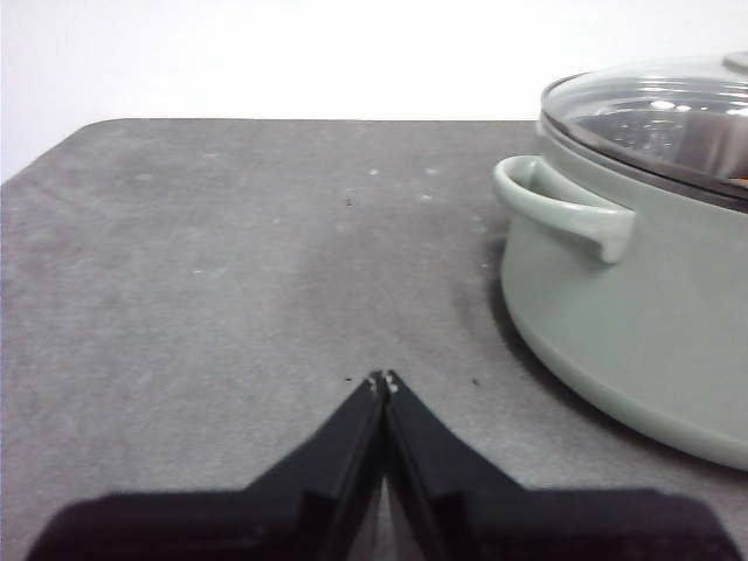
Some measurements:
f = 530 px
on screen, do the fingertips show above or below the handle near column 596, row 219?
below
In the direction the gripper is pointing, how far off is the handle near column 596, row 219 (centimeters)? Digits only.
9.8
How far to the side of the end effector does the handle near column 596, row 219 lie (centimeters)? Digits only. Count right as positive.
+8.8
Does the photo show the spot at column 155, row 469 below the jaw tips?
yes
